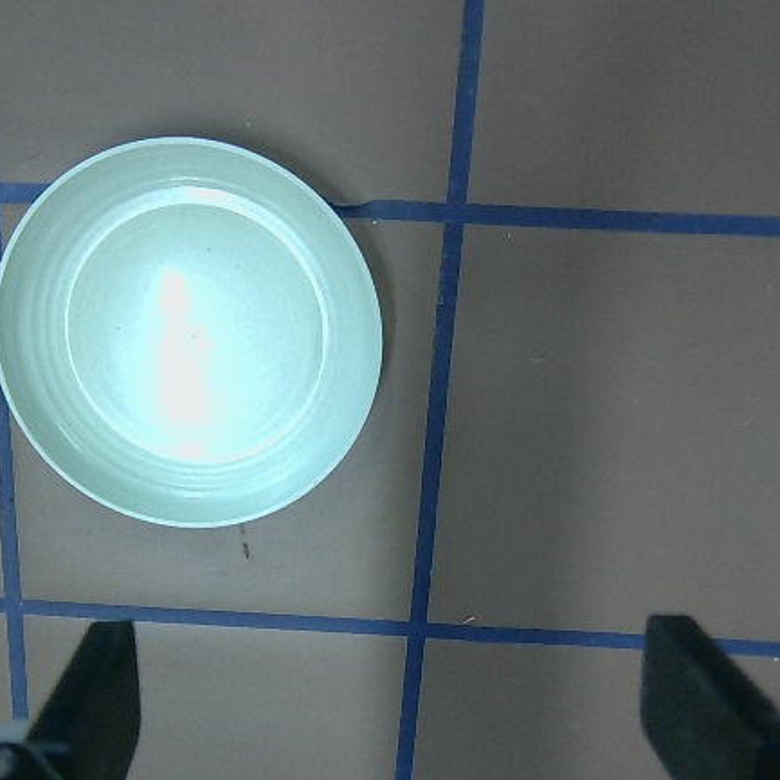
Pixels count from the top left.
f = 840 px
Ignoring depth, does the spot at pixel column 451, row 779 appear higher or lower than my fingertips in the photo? Lower
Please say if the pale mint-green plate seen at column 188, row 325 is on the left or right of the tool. Left
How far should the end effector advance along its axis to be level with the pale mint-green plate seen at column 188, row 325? About 29.0 cm
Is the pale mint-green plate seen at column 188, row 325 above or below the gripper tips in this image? Above
